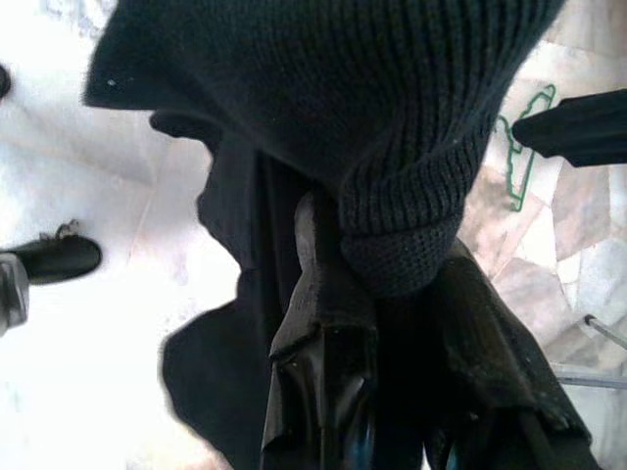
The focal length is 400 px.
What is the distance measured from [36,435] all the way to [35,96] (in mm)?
549

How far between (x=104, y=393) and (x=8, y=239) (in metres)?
0.30

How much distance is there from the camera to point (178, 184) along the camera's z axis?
70.6 cm

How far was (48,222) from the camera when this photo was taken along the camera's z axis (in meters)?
0.63

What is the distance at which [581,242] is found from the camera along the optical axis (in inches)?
43.74

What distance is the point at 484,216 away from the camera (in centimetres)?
97.8

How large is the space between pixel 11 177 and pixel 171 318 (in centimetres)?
33.8

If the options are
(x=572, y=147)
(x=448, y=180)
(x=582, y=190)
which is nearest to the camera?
(x=448, y=180)

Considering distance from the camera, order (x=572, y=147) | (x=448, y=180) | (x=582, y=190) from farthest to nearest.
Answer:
(x=582, y=190)
(x=572, y=147)
(x=448, y=180)

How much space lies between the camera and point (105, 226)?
0.67 meters

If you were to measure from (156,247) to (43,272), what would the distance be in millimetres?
169

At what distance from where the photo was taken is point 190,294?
0.73 meters

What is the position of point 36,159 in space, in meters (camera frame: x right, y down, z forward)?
(-0.441, -0.114, 0.624)

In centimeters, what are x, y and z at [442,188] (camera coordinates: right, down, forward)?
(1.8, -0.6, 5.6)

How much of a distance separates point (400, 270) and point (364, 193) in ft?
0.04

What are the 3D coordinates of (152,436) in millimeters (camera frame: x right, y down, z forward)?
(-297, 374, 721)

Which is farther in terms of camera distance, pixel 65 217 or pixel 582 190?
pixel 582 190

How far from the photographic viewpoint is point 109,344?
2.235 feet

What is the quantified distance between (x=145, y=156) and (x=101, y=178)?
8.0 cm

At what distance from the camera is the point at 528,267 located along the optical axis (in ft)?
3.40

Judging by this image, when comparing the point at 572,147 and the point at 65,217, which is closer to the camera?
the point at 65,217

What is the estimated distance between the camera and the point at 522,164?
1.02 meters

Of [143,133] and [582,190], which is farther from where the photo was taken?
[582,190]
